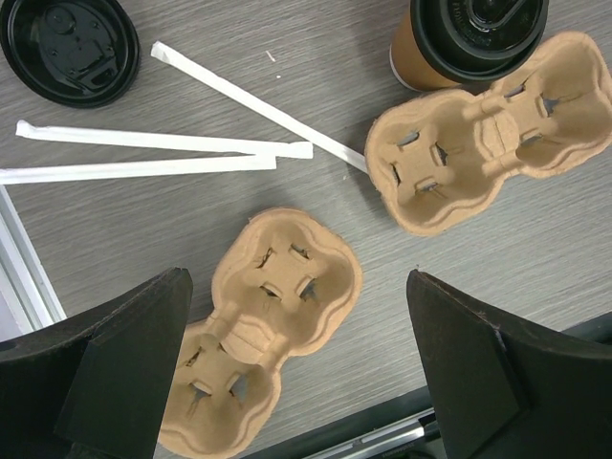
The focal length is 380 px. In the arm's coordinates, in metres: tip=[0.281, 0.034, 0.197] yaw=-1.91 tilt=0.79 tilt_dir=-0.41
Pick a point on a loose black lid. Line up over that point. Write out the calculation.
Loose black lid: at (67, 49)
Where the gripper would land: (286, 236)
Error right in the image ~ -0.167 m
Error up in the image ~ 0.146 m
Image right, in the arm's axes = (cos(yaw), sin(yaw)) = (cos(-1.91), sin(-1.91)) = (-0.333, -0.943)
Image up, in the arm's axes = (-sin(yaw), cos(yaw)) = (0.943, -0.333)
Move = error right * image right + error up * image up = -0.167 * (-0.333, -0.943) + 0.146 * (0.943, -0.333) = (0.193, 0.109) m
New position = tip + move = (0.281, 0.034) + (0.193, 0.109) = (0.474, 0.143) m
Distance to move = sqrt(0.193**2 + 0.109**2) = 0.222 m
Already lined up (within 0.02 m)? 0.222 >= 0.02, so no
